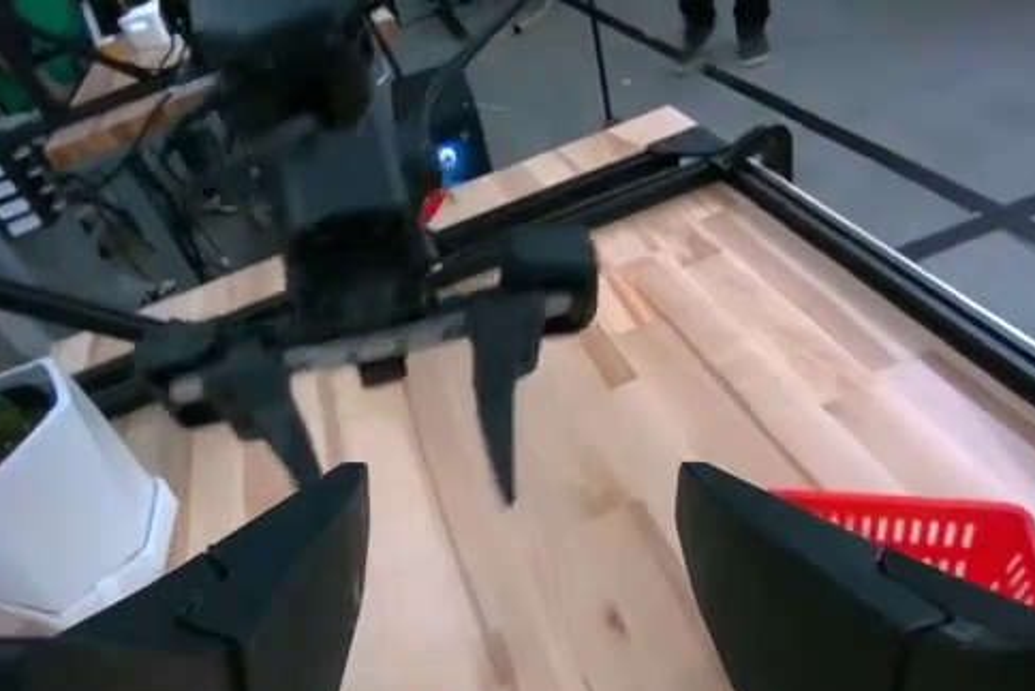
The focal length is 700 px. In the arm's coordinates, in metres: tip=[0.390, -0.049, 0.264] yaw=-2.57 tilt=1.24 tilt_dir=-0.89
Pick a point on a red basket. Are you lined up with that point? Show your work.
Red basket: at (974, 538)
Where the gripper would land if lowered straight down: below the image
Error right in the image ≈ 0.155 m
Error up in the image ≈ 0.124 m
Image right, in the arm's axes = (cos(yaw), sin(yaw)) = (cos(-2.57), sin(-2.57)) = (-0.841, -0.541)
Image up, in the arm's axes = (-sin(yaw), cos(yaw)) = (0.541, -0.841)
Move = error right × image right + error up × image up = 0.155 × (-0.841, -0.541) + 0.124 × (0.541, -0.841) = (-0.063, -0.188) m
New position = tip + move = (0.390, -0.049) + (-0.063, -0.188) = (0.327, -0.237) m
Length of the move = √((-0.063)² + (-0.188)²) = 0.198 m
Lined up (within 0.02 m)? 0.198 ≥ 0.02, so no
